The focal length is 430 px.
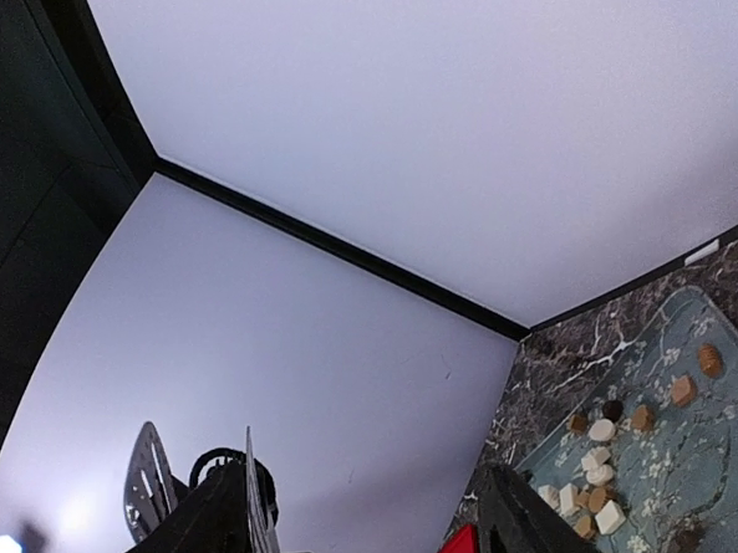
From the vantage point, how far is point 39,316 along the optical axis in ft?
8.703

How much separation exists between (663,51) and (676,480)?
382 mm

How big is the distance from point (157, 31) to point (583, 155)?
612mm

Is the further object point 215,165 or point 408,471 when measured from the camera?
point 215,165

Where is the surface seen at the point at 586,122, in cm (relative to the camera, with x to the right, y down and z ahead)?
(22.4, -15.7, 37.9)

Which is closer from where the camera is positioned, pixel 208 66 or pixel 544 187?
pixel 544 187

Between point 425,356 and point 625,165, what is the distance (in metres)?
0.580

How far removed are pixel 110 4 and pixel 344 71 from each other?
0.412m

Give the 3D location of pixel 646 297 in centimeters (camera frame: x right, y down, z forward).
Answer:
(37.2, 2.9, 49.0)

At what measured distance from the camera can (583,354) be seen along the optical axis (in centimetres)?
59.1

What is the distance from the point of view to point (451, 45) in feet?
1.231

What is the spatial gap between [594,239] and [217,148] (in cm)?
69.0

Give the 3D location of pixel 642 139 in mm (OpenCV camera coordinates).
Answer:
(280, -138, 358)

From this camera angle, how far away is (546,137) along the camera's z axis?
42.7 cm

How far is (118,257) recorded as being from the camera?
844 millimetres

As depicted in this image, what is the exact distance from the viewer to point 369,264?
904 millimetres

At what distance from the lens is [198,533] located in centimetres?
7.0

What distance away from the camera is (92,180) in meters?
2.626

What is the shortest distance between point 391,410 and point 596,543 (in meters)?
0.521

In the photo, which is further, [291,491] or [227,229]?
[227,229]

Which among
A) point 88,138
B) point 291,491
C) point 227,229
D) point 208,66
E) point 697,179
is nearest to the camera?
point 697,179

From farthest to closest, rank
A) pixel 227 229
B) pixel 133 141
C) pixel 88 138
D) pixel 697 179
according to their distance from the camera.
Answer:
pixel 133 141, pixel 88 138, pixel 227 229, pixel 697 179

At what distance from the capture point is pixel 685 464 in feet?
0.970
